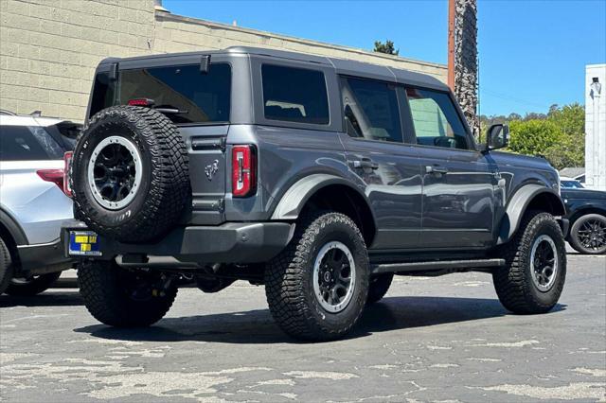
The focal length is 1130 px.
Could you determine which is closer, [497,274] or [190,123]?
[190,123]

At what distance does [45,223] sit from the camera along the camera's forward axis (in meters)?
10.7

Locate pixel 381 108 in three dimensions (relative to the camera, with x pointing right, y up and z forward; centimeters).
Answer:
(64, 76, 920)

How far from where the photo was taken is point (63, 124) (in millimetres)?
11250

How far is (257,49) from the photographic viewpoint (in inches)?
324

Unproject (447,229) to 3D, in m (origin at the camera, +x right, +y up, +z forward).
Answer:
(1.22, -0.24, 9.56)

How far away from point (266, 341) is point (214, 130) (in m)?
1.61

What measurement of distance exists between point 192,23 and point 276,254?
16416mm

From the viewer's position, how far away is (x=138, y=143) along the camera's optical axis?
774 cm

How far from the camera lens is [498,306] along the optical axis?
11391mm

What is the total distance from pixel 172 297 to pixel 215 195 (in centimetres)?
176

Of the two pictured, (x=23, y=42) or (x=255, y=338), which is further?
(x=23, y=42)

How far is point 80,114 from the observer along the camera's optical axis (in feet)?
70.5

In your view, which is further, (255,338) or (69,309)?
(69,309)

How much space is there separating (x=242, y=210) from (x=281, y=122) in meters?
0.77

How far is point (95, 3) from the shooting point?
71.3 ft

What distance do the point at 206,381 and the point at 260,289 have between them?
23.0 ft

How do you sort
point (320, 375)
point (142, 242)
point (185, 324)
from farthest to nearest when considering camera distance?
point (185, 324) → point (142, 242) → point (320, 375)

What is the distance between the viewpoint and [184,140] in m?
7.93

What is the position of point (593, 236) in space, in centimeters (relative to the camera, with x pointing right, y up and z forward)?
(524, -64, 2042)

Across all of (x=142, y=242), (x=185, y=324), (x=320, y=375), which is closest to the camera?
(x=320, y=375)

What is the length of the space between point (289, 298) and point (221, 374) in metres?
1.27

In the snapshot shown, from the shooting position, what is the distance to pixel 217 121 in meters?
7.97
